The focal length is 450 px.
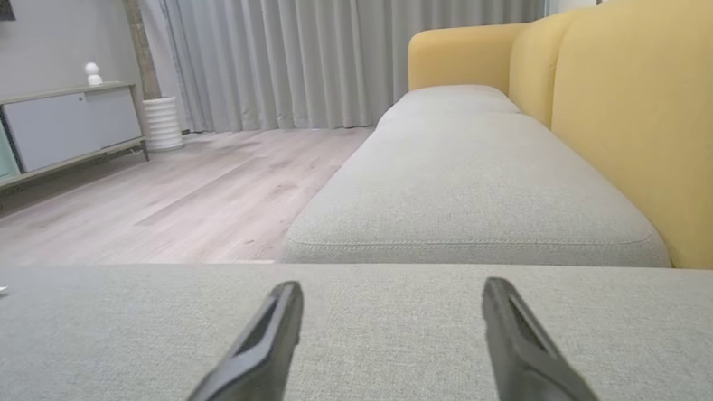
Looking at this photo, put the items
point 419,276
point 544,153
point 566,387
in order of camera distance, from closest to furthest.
point 566,387 → point 419,276 → point 544,153

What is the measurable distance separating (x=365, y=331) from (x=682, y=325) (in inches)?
9.23

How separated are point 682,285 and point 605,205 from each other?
0.950ft

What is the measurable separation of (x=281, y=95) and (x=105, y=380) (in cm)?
371.6

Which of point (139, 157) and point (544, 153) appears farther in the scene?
point (139, 157)

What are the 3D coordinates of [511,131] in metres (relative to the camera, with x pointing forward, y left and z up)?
(1.170, -0.404, 0.180)

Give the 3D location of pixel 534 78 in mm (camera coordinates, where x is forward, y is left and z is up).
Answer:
(1758, -694, 474)

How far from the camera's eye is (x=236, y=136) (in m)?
3.761

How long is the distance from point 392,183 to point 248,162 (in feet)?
7.034

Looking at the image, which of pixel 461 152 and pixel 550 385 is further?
pixel 461 152

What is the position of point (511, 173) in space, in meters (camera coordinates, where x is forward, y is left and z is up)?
(0.762, -0.266, 0.046)

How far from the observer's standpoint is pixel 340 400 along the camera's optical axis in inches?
9.97

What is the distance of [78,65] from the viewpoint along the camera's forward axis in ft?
9.664

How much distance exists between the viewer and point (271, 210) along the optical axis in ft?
6.134

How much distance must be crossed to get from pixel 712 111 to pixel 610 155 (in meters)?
0.359

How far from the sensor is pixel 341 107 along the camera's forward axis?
3.797 m

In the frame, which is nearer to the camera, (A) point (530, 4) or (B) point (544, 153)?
(B) point (544, 153)

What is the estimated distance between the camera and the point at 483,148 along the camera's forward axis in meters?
0.971

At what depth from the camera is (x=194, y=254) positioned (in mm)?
1492

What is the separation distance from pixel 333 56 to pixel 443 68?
121.9 centimetres

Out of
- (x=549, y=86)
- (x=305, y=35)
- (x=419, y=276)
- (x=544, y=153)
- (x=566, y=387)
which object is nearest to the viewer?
(x=566, y=387)

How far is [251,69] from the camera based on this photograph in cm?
383.6

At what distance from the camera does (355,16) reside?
355.8 cm
